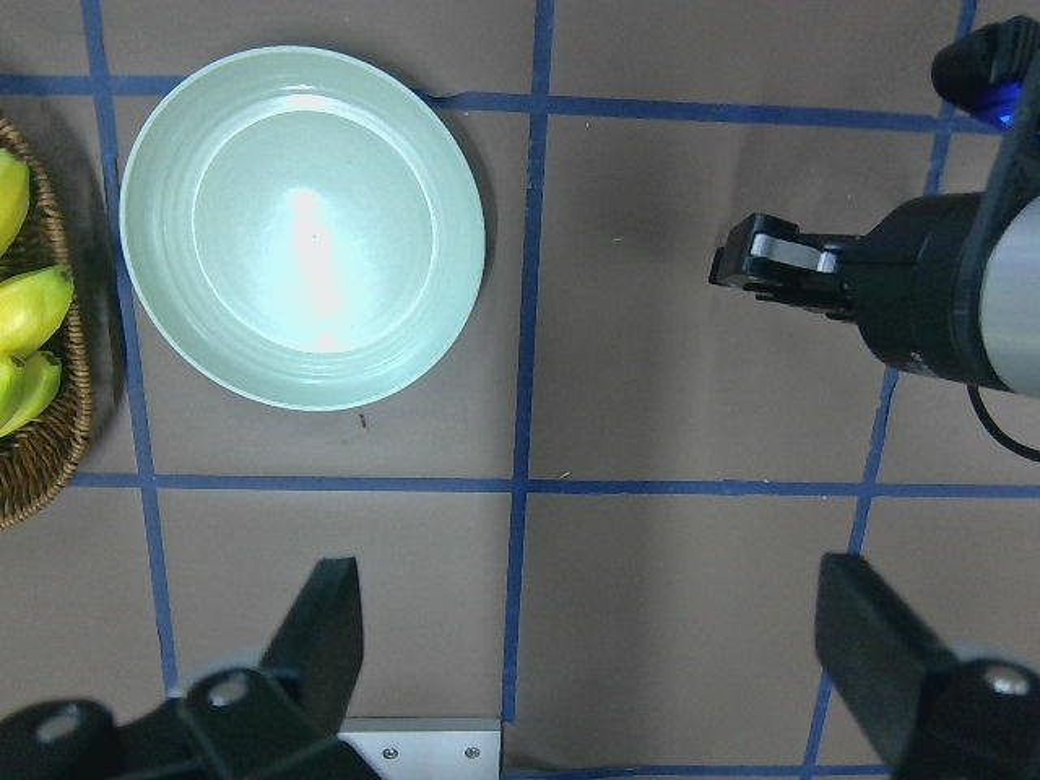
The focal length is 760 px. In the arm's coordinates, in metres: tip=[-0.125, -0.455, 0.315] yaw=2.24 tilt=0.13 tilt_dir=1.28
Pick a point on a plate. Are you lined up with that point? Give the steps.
Plate: at (301, 218)
Where the gripper would land: (524, 293)
Offset right in the picture ≈ -0.125 m
Offset up in the picture ≈ 0.048 m
Picture right, in the arm's axes = (cos(yaw), sin(yaw)) = (cos(2.24), sin(2.24)) = (-0.620, 0.784)
Picture up, in the arm's axes = (-sin(yaw), cos(yaw)) = (-0.784, -0.620)
Move = offset right · picture right + offset up · picture up = -0.125 · (-0.620, 0.784) + 0.048 · (-0.784, -0.620) = (0.040, -0.128) m
Goal = tip + move = (-0.125, -0.455) + (0.040, -0.128) = (-0.085, -0.583) m
Distance to move = √(0.040² + (-0.128)²) = 0.134 m
Lined up (within 0.02 m)? 0.134 ≥ 0.02, so no
